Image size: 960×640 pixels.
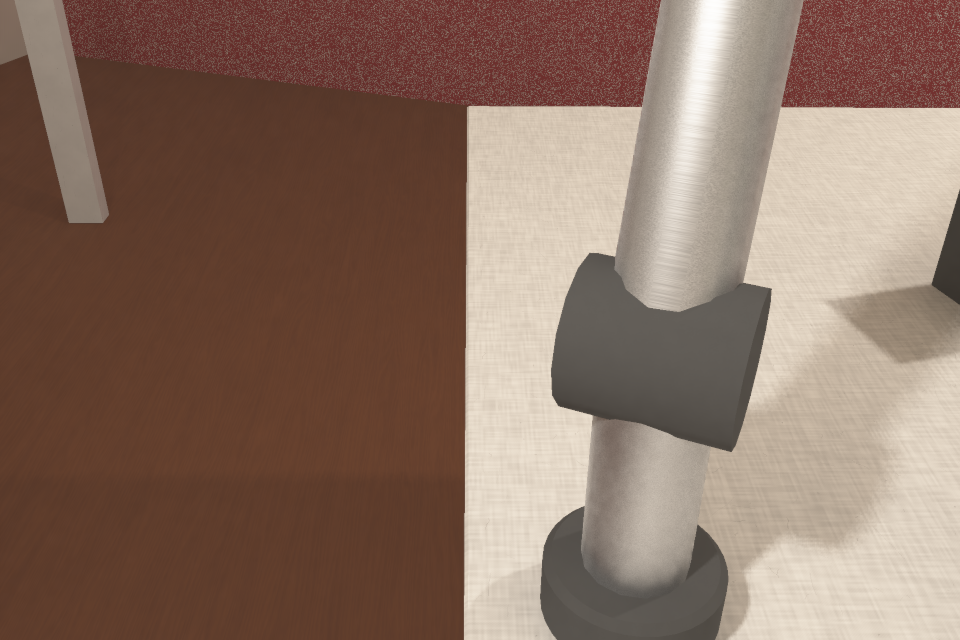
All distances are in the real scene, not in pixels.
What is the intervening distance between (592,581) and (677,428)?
10.7 cm

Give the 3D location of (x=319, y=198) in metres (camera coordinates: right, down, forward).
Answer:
(-0.429, -0.325, 2.525)

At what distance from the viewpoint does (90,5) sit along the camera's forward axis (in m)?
3.481

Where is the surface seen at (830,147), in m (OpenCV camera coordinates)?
(0.366, -0.180, 0.986)

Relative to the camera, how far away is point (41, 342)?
1.920 metres

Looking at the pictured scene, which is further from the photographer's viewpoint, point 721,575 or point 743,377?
point 721,575

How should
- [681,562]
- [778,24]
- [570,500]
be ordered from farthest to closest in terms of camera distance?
1. [570,500]
2. [681,562]
3. [778,24]

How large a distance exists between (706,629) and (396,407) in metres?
1.345

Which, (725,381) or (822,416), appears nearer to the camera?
(725,381)

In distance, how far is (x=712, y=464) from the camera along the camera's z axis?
0.555 m

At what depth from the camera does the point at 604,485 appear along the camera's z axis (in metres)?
0.402

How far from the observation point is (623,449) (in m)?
0.385

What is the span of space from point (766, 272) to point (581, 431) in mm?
264

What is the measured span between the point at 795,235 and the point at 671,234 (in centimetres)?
50.6

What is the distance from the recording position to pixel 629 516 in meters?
0.400

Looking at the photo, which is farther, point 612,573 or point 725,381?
point 612,573

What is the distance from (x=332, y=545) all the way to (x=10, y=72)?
2.779 m

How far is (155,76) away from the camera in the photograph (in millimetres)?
3411

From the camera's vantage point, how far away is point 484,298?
28.20 inches

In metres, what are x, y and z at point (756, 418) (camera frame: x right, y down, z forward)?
(0.173, 0.062, 0.593)

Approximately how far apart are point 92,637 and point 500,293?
35.95 inches

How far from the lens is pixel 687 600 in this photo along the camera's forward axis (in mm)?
422

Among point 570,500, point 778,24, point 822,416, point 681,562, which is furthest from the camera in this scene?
point 822,416
